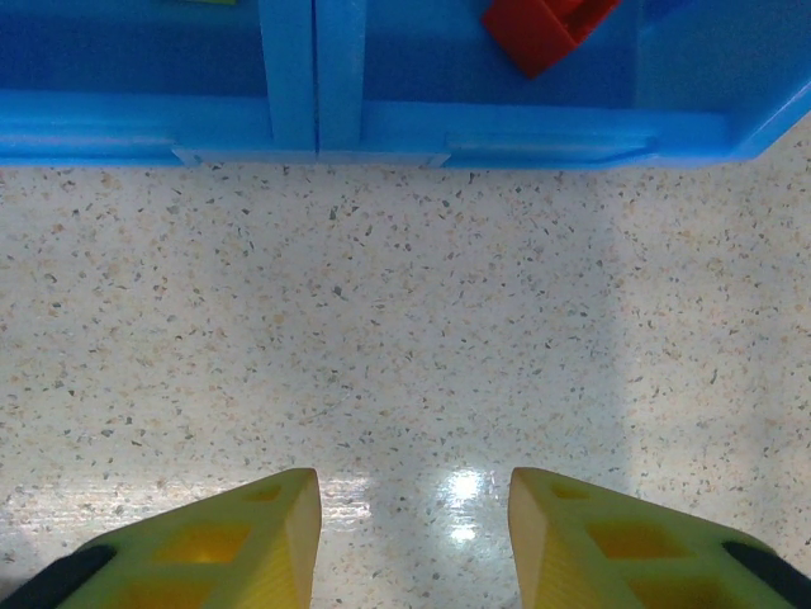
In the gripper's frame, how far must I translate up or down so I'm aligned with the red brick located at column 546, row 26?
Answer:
up: 8.5 centimeters
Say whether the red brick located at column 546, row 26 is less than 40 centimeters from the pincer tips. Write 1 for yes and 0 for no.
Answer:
1
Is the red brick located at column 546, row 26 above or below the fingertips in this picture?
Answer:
above
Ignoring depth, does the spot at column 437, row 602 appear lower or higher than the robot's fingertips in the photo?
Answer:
lower
